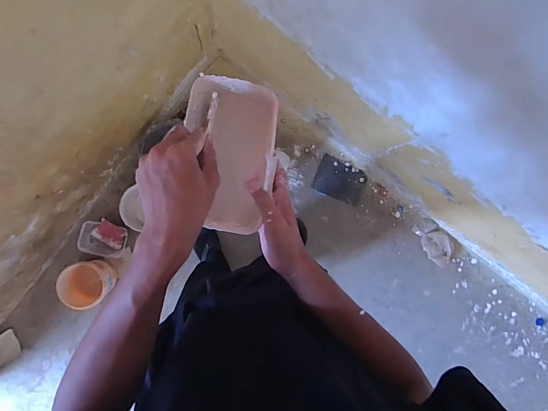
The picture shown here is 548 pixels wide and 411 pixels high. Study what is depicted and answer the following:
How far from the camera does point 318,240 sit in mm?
1565

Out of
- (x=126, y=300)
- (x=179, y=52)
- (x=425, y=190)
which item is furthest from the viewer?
(x=425, y=190)

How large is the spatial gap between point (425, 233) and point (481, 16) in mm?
1188

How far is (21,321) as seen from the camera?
1.469 m

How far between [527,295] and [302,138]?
4.406 ft

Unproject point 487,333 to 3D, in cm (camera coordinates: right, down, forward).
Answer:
(104.8, 62.9, 167.6)

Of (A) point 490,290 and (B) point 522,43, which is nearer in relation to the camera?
(B) point 522,43

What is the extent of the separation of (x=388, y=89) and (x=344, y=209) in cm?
73.6

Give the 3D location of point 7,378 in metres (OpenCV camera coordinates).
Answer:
(-1.081, 0.704, 1.491)

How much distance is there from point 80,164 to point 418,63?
1008 millimetres

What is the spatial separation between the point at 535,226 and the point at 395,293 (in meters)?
0.704

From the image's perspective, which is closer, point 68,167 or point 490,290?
point 68,167

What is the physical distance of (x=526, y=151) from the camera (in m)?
0.783

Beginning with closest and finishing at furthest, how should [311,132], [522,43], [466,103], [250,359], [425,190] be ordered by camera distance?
[250,359], [522,43], [466,103], [425,190], [311,132]

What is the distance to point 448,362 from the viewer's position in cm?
160.8

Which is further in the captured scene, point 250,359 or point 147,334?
point 250,359

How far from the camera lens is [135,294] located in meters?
0.356

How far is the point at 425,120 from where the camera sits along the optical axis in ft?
2.934

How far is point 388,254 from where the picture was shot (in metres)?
1.598

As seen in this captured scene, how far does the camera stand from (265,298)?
1.705 feet

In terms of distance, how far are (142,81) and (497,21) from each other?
3.174ft

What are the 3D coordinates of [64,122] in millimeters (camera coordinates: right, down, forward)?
(-523, -208, 909)

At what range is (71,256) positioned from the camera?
1.476 meters
